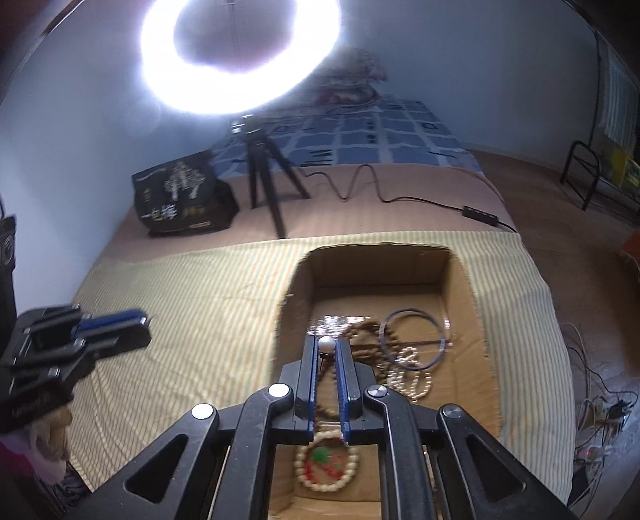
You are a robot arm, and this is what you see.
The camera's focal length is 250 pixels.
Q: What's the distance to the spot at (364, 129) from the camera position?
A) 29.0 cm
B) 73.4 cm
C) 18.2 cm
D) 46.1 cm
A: B
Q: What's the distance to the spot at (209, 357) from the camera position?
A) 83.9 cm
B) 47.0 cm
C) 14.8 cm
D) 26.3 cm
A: D
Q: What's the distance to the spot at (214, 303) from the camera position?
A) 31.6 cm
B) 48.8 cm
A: A
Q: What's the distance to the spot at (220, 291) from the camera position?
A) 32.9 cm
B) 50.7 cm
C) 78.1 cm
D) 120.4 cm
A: A
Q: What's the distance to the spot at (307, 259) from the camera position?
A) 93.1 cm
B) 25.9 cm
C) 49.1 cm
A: B
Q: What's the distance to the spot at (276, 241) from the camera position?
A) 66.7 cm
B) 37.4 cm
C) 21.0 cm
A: B
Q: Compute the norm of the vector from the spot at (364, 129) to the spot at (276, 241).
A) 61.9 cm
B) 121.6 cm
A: A
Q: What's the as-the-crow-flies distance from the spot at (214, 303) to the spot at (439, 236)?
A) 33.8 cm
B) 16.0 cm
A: A
